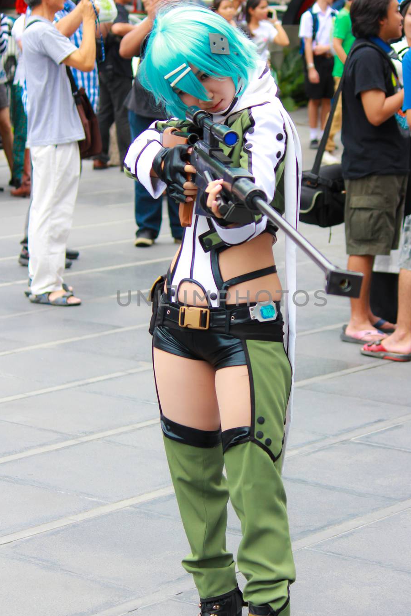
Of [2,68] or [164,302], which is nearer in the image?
[164,302]

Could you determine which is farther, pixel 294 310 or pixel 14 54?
pixel 14 54

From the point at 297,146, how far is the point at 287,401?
740 millimetres

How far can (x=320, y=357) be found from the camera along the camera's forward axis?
629cm

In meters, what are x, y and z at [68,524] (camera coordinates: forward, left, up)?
(3.98, 0.51, -0.81)

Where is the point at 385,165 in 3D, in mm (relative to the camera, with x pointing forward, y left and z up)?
(6227, -1060, 842)

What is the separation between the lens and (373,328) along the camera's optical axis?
6625mm

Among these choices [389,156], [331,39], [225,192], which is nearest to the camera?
[225,192]

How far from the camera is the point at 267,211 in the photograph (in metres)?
2.54

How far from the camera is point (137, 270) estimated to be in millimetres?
8341

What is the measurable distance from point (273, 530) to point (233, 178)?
964 mm

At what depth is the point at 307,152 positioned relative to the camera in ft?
46.0

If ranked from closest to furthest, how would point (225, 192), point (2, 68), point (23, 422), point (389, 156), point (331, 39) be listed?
point (225, 192) < point (23, 422) < point (389, 156) < point (2, 68) < point (331, 39)

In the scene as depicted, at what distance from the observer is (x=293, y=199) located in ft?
9.86

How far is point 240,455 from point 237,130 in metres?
0.89

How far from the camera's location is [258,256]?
2.99 metres

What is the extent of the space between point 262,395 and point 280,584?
51 centimetres

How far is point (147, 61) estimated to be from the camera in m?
2.98

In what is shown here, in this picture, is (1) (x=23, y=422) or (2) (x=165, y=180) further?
(1) (x=23, y=422)

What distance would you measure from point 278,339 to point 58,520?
4.78 ft

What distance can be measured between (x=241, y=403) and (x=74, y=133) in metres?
4.71

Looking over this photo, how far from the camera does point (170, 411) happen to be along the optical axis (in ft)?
10.0

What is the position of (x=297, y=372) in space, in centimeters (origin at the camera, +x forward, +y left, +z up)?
(599, -52, -37)
